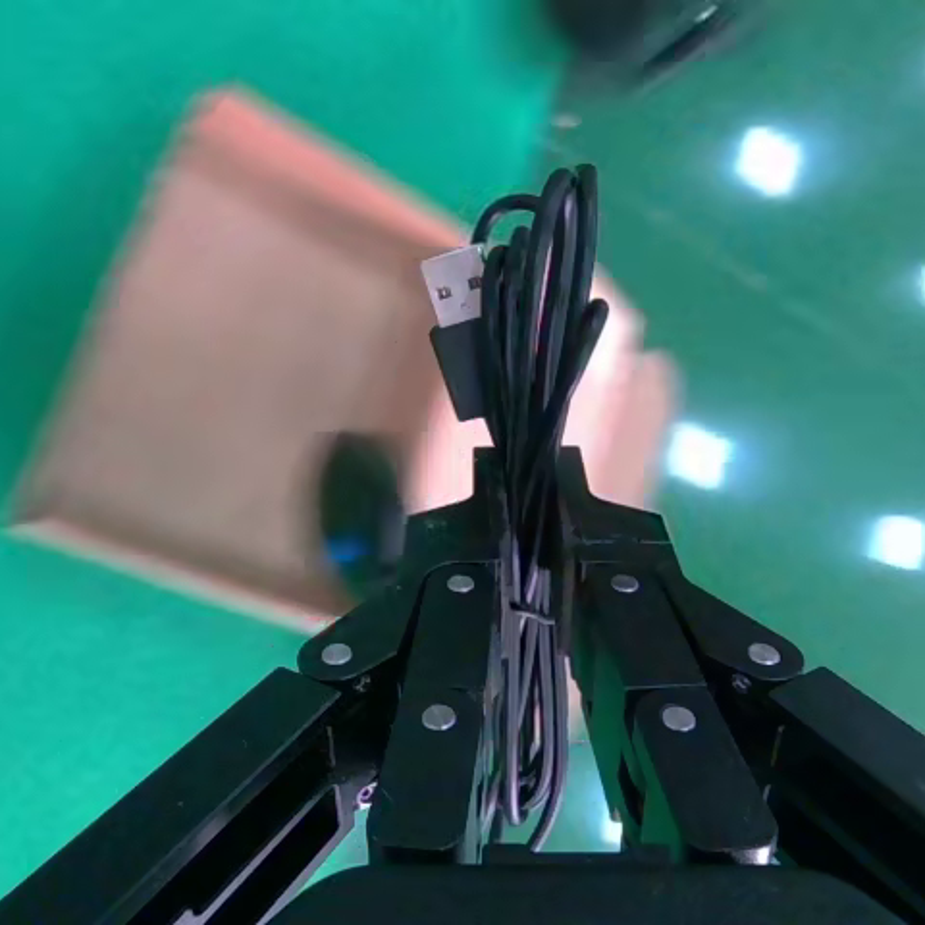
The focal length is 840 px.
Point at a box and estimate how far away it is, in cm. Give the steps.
Location: (236, 422)
Edge pixels: (198, 592), (379, 177)
Size in pixels = √((379 - 198)² + (592 - 177)²) = 453 px
Real size ≈ 24.3 cm
Distance from the camera = focal length × real size / size in pixels = 840 × 24.3 / 453 = 45.1 cm
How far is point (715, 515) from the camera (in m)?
0.66
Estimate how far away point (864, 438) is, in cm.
76.1
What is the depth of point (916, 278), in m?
0.80
